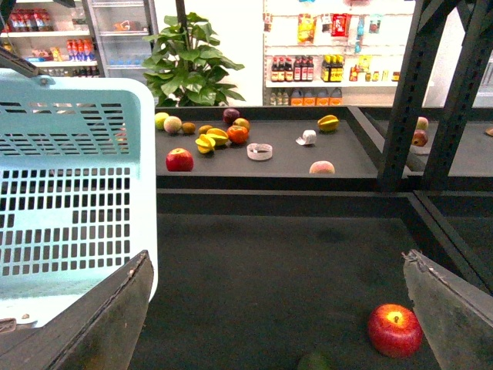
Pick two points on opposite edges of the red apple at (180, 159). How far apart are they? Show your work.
Real span ≈ 9.1 cm
Opposite edges: (166, 159), (192, 159)
Span in the image = 192 − 166 = 26 px
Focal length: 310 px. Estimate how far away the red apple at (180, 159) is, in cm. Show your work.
Depth = focal length × real span ÷ span in the image = 310 × 9.1 ÷ 26 = 108.5 cm
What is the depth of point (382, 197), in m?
0.800
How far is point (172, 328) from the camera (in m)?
0.559
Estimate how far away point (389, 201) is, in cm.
80.5
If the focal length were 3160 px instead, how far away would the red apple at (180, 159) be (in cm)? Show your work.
Depth = focal length × real span ÷ span in the image = 3160 × 9.1 ÷ 26 = 1106.0 cm
